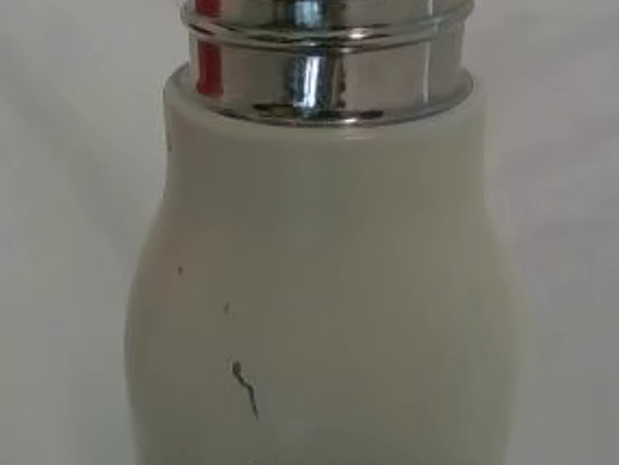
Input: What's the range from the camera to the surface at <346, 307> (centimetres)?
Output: approximately 11.6 centimetres
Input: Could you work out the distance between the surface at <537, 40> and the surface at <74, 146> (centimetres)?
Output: approximately 25.5 centimetres
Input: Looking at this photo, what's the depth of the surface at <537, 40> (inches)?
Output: approximately 18.6 inches
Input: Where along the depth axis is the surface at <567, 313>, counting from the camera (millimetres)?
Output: approximately 469 millimetres
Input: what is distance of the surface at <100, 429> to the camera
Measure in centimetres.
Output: approximately 31.4 centimetres
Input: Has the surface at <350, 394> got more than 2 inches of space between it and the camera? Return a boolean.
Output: true
